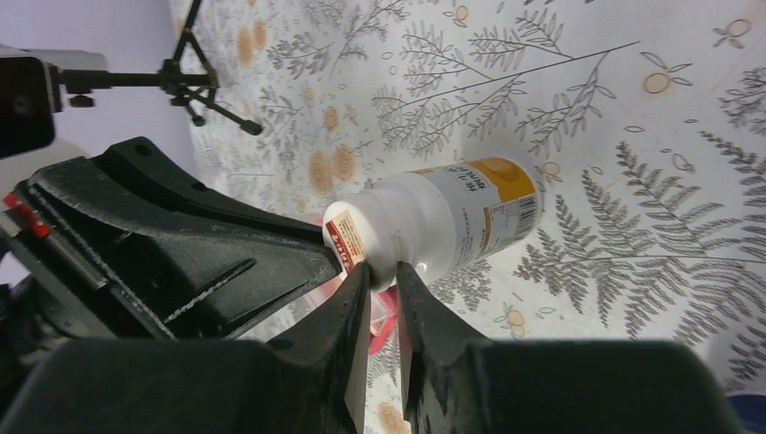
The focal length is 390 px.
**Gripper aimed at the white bottle, within 1 cm? True or false?**
False.

**Give me the depth of the white bottle. I need it in centimeters.**
Close to 15.6 cm.

